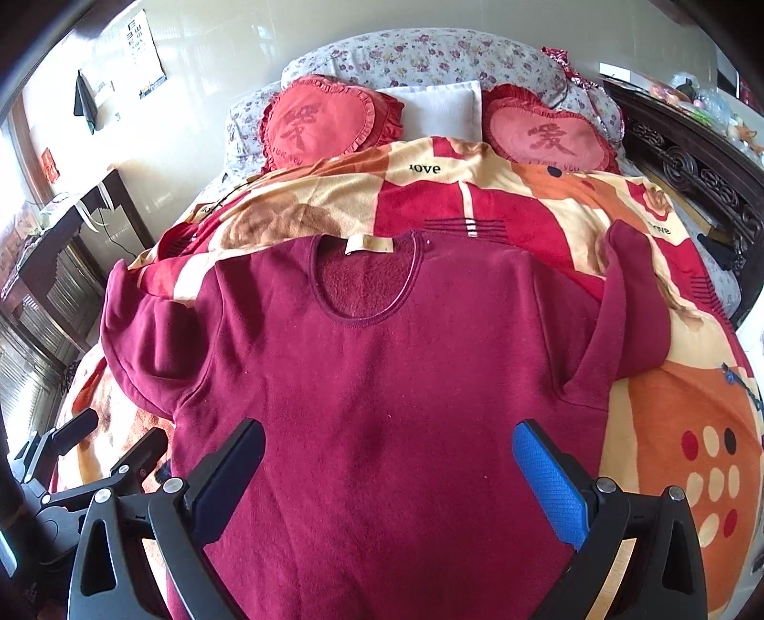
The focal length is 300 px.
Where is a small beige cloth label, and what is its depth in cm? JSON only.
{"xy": [369, 244], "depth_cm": 29.7}
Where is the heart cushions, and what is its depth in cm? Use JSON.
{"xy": [325, 127], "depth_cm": 57.2}
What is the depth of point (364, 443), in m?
0.21
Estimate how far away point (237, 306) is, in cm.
27.9
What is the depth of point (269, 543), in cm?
17.3
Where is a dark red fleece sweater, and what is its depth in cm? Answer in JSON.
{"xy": [382, 391], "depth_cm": 23.3}
